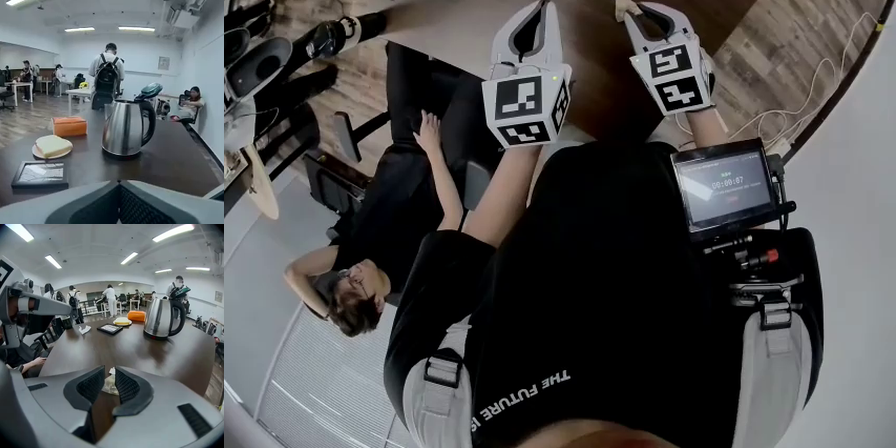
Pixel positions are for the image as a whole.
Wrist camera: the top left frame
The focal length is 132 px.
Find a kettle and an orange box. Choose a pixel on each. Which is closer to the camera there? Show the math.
Kettle: pixel (125, 127), depth: about 46.7 cm
Orange box: pixel (69, 125), depth: about 59.1 cm
Comparison: 46.7 < 59.1
Answer: kettle
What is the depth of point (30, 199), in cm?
24.7
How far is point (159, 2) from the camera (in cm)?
255.5
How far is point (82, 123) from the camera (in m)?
0.623
